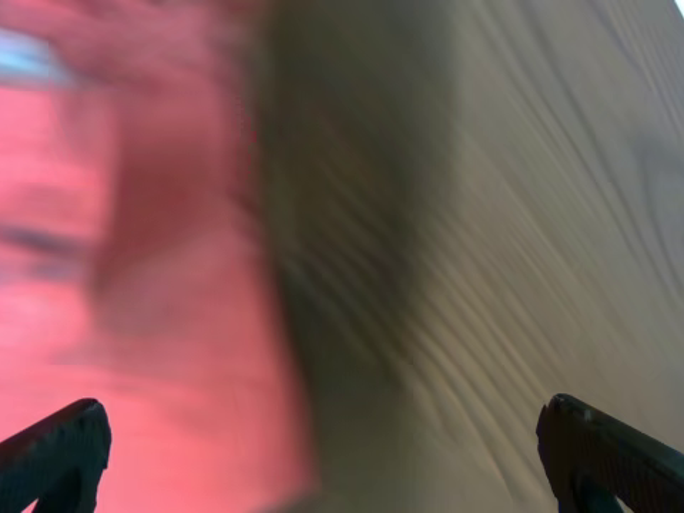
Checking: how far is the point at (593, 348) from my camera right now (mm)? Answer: roughly 351 mm
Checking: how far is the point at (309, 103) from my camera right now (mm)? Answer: roughly 248 mm
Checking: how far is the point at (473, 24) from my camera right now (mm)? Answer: roughly 290 mm
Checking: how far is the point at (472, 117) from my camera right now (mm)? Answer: roughly 293 mm
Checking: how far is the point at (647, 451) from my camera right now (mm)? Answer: roughly 69 mm
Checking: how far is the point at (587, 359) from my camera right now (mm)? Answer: roughly 349 mm
